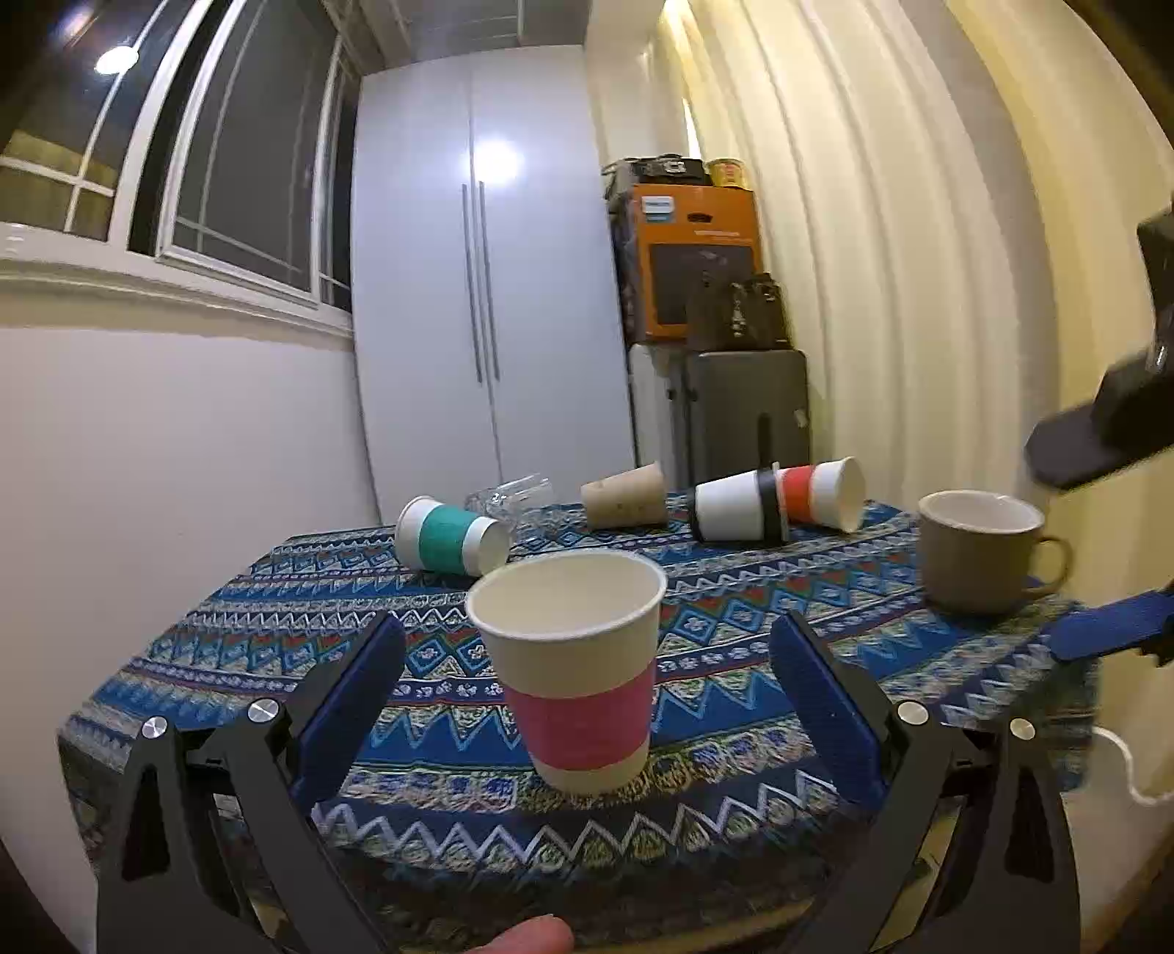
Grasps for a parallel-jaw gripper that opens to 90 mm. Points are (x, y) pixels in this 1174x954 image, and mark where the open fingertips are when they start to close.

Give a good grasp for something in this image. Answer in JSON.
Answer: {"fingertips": [[464, 663], [684, 633]]}

